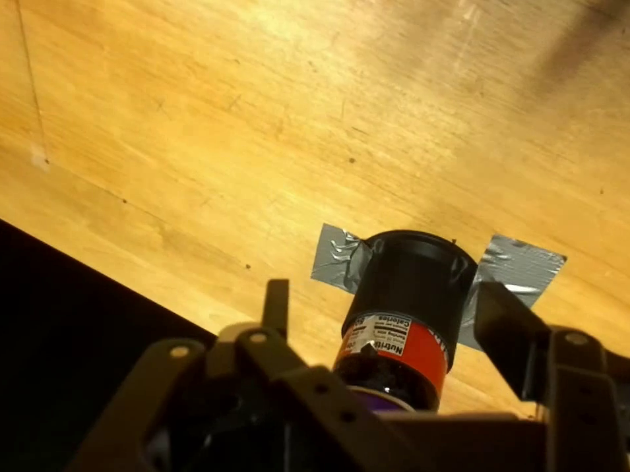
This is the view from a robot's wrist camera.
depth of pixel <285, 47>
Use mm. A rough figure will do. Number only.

289

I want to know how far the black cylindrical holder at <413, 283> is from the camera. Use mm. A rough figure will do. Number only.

331

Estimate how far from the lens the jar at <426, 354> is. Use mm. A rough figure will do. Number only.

302

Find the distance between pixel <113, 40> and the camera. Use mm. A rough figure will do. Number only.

332

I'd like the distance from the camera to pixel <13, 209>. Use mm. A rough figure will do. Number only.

536

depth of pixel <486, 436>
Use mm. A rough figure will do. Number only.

92

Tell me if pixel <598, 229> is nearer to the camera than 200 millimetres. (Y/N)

N

